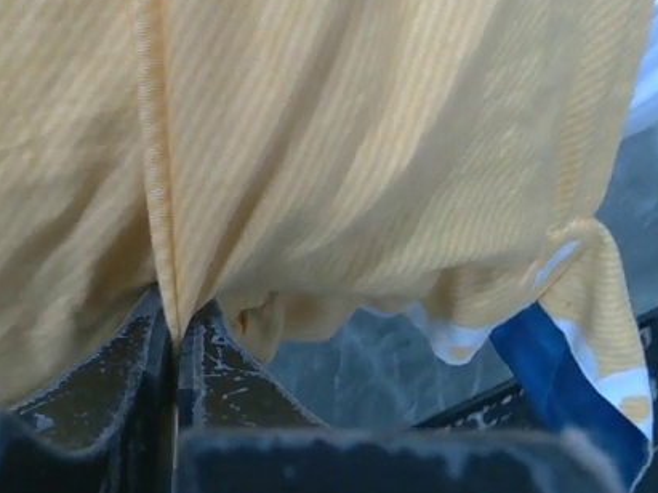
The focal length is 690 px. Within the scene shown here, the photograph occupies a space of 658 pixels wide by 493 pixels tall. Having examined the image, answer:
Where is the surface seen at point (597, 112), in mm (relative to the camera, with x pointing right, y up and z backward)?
(60, 31, -167)

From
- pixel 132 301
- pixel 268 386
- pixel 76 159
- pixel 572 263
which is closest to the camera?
pixel 268 386

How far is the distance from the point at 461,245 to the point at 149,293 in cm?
7.0

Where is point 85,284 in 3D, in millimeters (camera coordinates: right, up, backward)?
(-47, -7, -128)

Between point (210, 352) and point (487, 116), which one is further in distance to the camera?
point (487, 116)

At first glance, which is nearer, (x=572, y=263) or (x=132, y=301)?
(x=132, y=301)

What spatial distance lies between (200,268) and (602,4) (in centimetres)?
10.3

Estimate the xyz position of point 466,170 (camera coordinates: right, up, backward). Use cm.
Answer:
(2.8, 1.6, -15.3)

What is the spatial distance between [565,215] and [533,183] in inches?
0.89

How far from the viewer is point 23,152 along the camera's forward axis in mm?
109

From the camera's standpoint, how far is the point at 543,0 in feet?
0.467

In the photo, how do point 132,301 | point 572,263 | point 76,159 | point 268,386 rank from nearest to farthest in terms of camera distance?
1. point 268,386
2. point 76,159
3. point 132,301
4. point 572,263

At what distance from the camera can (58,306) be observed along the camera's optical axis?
12.8cm

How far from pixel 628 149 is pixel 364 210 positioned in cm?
37.9

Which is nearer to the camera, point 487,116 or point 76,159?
point 76,159

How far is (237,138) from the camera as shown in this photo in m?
0.116

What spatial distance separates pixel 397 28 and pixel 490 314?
0.087 metres

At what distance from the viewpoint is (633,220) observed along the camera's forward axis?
18.09 inches

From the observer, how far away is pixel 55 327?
5.14 inches

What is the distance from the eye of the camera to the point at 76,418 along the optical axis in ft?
0.246

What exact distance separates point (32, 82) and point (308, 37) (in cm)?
4.7

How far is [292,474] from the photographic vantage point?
33mm

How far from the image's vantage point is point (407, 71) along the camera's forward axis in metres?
0.132
